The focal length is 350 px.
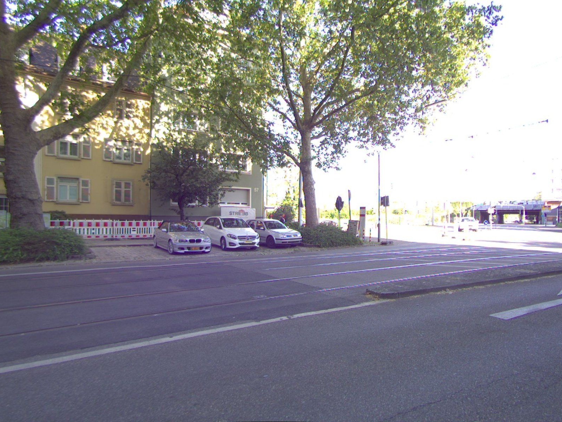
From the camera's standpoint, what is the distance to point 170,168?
2691 centimetres

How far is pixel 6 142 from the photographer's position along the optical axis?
40.5 feet

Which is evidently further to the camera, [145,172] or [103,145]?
[145,172]

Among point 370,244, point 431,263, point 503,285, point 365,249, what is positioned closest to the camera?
point 503,285

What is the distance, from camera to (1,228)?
12.0 m

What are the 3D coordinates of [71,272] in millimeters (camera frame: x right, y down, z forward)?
(-5161, 1447, 8412)

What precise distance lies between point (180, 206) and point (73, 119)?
37.5ft

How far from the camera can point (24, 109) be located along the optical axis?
41.4 feet

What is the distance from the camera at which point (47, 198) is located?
894 inches

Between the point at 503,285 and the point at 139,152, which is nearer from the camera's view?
the point at 503,285

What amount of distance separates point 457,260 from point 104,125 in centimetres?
2395

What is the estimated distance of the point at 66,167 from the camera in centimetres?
2337

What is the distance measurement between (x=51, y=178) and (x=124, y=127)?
5960 millimetres

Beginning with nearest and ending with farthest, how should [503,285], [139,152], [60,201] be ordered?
[503,285], [60,201], [139,152]

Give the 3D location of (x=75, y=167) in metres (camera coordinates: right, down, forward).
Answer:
(-14.20, -2.89, 23.65)

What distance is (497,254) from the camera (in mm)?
13642

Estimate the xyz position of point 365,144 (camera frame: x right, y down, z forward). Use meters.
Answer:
(6.06, -4.54, 24.85)

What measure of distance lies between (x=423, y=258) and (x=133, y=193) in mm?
21305

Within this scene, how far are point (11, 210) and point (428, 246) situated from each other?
1773 centimetres

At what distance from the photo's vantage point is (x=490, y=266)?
9258mm

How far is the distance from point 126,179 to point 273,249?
48.8 ft

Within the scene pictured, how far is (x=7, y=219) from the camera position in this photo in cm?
1255

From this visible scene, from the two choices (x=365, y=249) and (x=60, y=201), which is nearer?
(x=365, y=249)
